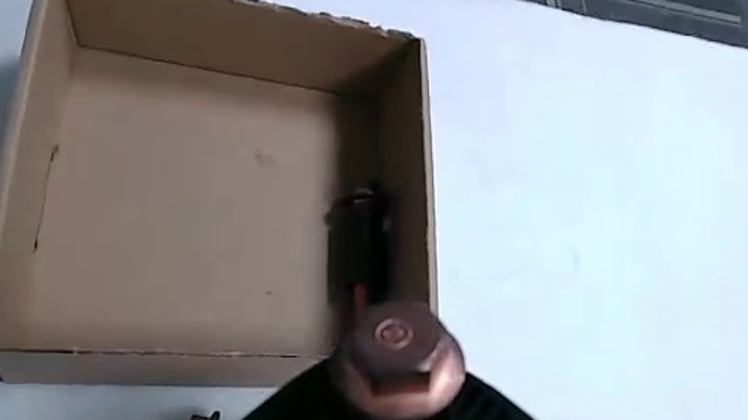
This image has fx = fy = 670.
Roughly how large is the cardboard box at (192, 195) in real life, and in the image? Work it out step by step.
True span ≈ 16.9 cm
Edge pixels: (1, 164), (433, 235)
Span in pixels = √((433 − 1)² + (235 − 164)²) = 438 px
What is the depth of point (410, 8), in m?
0.415
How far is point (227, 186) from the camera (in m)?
0.326
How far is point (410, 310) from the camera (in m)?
0.115
